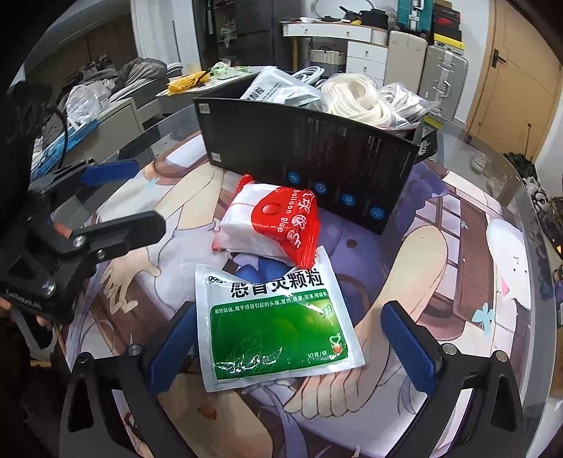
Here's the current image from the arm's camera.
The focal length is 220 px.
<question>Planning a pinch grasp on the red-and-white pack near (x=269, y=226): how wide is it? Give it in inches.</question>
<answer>About 2.3 in</answer>
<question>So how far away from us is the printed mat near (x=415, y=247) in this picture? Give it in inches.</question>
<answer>About 5.5 in</answer>
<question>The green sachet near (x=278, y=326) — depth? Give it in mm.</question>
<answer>About 104 mm</answer>
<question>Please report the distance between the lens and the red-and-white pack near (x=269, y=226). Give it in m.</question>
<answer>About 0.120 m</answer>
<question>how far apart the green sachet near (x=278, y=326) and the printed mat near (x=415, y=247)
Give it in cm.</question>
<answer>About 11.2 cm</answer>
